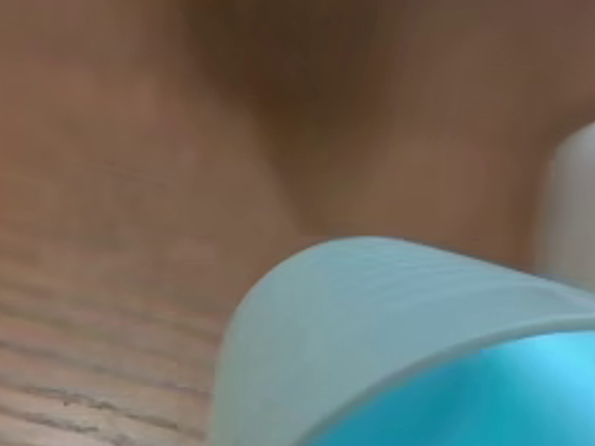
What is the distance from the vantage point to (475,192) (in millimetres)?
262

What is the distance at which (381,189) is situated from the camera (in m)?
0.26

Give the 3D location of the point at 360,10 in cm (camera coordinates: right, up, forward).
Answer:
(1.9, 6.7, 25.7)

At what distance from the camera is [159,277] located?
0.816 feet

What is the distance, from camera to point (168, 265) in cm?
24.9

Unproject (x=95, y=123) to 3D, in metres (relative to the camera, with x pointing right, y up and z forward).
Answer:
(-0.066, 0.032, 0.246)

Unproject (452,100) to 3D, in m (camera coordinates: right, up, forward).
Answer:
(0.048, 0.039, 0.261)

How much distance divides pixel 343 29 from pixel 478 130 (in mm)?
55

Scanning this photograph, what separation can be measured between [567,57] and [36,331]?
19.4 cm

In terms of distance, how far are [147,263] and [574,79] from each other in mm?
150

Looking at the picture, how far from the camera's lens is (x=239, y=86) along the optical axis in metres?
0.25

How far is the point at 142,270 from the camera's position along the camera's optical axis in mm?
248

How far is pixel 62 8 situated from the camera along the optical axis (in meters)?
0.24

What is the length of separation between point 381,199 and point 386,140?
19 millimetres

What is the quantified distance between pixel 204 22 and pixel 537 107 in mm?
111

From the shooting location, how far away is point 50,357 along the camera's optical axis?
0.800ft

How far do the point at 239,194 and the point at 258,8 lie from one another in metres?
0.06

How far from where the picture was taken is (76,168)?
0.803 ft
